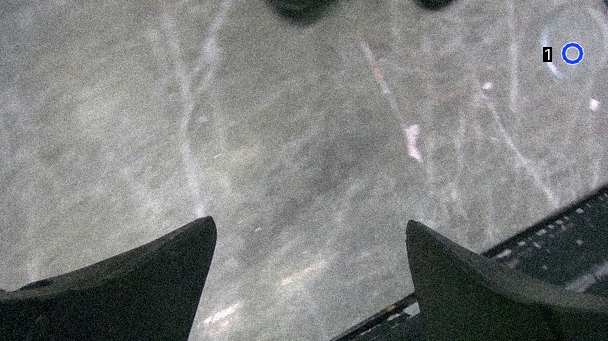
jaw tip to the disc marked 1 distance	304 millimetres
